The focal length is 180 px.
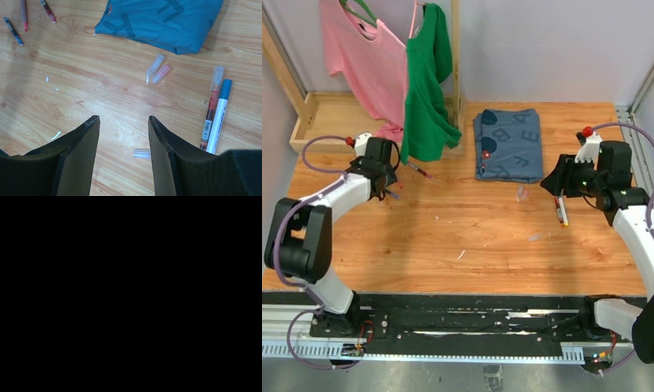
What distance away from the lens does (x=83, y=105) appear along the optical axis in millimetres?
375

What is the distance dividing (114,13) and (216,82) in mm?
208

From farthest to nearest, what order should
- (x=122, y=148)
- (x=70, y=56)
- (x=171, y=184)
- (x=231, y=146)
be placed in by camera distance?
1. (x=70, y=56)
2. (x=122, y=148)
3. (x=231, y=146)
4. (x=171, y=184)

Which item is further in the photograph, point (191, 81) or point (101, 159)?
point (101, 159)

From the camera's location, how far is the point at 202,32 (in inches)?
9.84

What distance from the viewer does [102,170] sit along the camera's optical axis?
13.69 inches

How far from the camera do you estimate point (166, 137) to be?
95 mm

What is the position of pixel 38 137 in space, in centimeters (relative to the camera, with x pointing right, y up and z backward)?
(-22.0, -9.4, -42.1)

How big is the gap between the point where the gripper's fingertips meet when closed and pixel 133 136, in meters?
0.185

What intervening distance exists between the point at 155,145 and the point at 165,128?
0.54 inches

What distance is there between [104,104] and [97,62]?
8.9 cm

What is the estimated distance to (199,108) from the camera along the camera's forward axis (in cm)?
28.5

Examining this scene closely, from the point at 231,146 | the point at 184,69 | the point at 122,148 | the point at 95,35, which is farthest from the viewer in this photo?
the point at 95,35

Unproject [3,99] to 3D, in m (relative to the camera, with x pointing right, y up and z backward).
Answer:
(-0.354, -0.005, -0.483)

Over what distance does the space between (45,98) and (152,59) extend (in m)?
0.273

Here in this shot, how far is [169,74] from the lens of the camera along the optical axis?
30.7 cm

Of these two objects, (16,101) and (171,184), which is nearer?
(171,184)

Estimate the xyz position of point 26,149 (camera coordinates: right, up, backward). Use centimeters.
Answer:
(-26.0, -13.0, -43.6)

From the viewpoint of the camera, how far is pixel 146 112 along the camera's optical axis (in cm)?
31.9

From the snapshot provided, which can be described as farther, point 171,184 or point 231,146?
point 231,146

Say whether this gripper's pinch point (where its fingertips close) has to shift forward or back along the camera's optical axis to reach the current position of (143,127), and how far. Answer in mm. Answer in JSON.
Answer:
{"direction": "forward", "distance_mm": 171}

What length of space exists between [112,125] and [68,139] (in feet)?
0.835

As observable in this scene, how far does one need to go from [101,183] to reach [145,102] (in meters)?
0.181

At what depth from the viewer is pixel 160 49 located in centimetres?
31.7

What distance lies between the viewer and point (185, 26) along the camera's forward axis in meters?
0.253

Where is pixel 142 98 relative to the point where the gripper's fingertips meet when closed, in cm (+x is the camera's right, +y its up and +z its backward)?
(2.7, 1.8, -17.5)

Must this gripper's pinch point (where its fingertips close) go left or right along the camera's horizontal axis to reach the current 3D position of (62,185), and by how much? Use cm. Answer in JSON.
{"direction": "left", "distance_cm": 2.1}
